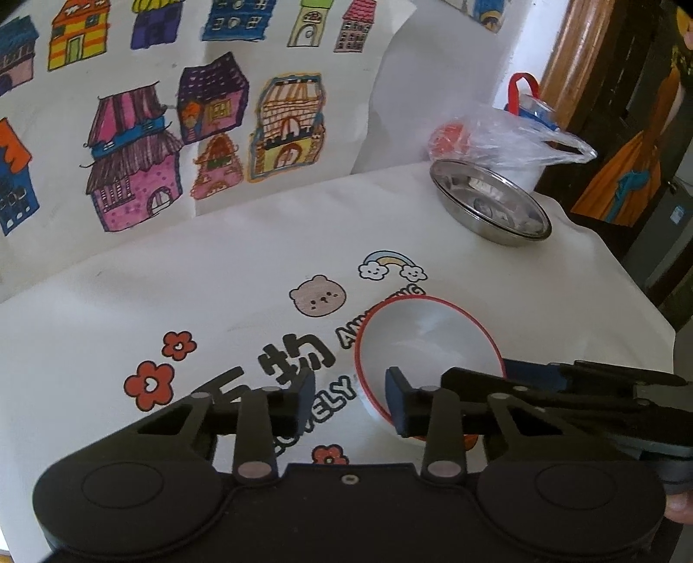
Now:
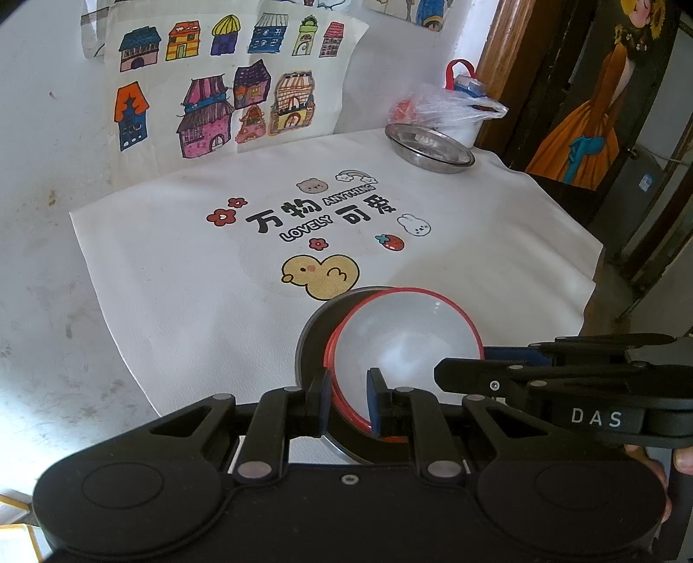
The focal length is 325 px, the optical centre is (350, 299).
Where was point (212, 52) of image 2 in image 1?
[135, 44]
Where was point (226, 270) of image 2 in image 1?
hidden
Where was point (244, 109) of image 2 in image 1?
[201, 142]
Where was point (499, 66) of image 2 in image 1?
[567, 86]
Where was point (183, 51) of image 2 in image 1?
[78, 49]
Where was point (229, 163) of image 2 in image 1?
[179, 239]
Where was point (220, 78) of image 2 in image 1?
[151, 91]
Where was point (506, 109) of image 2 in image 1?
[594, 153]
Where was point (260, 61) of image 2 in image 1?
[228, 55]
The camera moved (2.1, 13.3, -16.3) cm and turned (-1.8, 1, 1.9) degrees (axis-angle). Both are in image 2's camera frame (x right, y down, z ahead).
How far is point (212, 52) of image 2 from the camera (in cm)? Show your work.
Match in image 1: (135, 44)
Lens distortion: too large to triangulate
Depth: about 27.6 cm
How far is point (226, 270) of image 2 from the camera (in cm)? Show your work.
Match in image 1: hidden, so can't triangulate
Depth: about 26.9 cm
